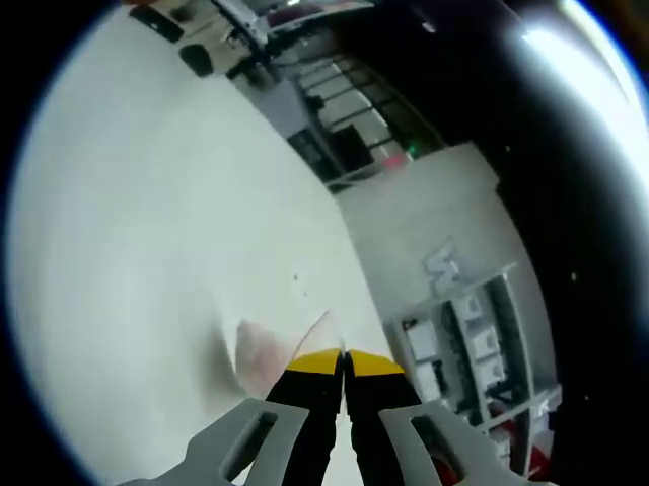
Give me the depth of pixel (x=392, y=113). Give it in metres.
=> 3.24 m
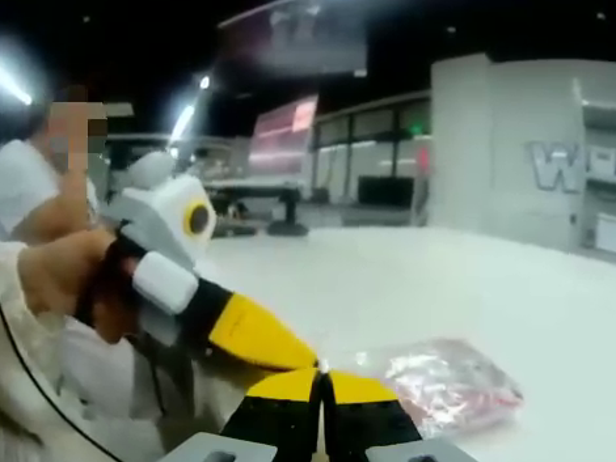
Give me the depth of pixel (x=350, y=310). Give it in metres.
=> 0.25 m
